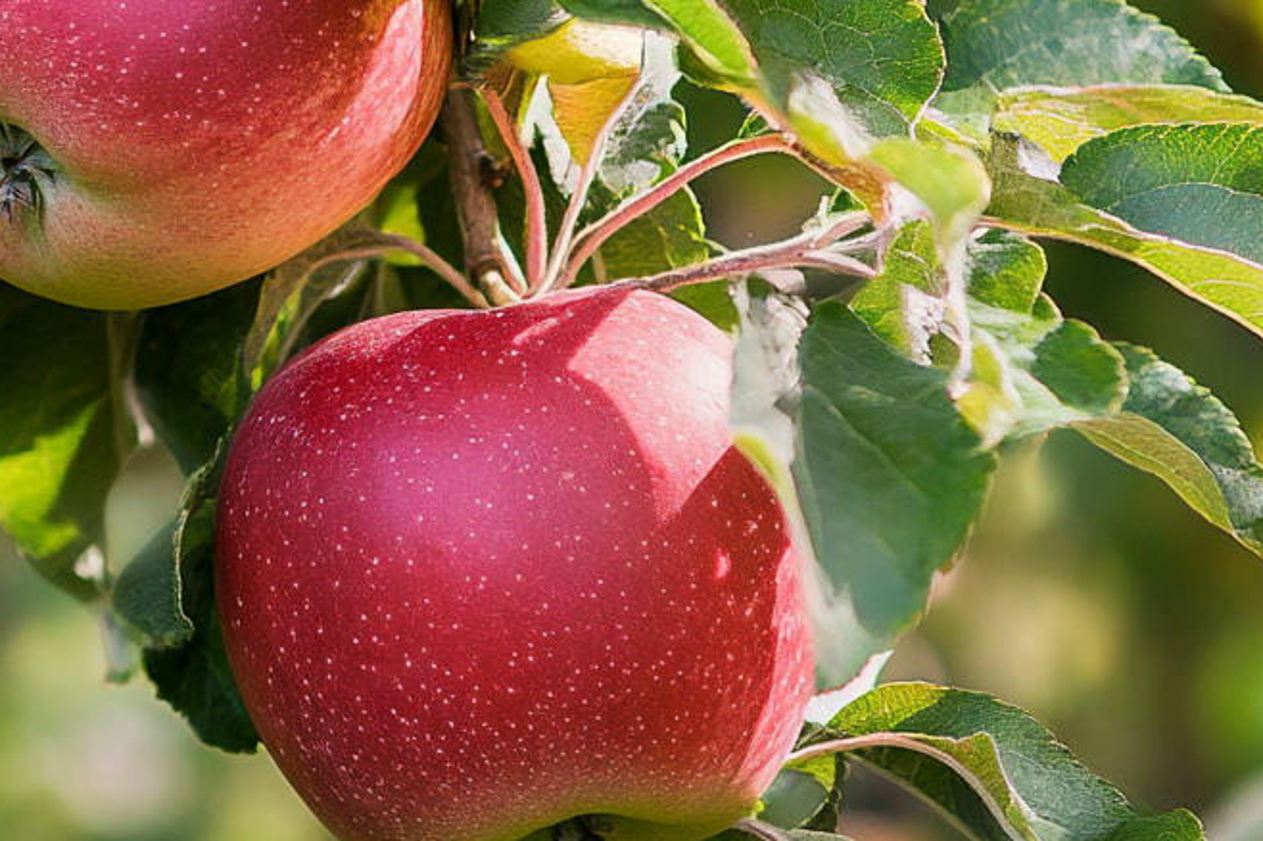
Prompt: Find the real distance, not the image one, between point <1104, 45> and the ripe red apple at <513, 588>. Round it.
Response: 10 cm.

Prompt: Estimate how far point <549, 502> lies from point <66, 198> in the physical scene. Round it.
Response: 6 cm.

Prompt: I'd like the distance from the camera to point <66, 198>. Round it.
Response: 33 cm.

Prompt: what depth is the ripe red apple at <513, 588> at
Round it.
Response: 32 cm.

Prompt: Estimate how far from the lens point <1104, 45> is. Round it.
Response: 35 cm.

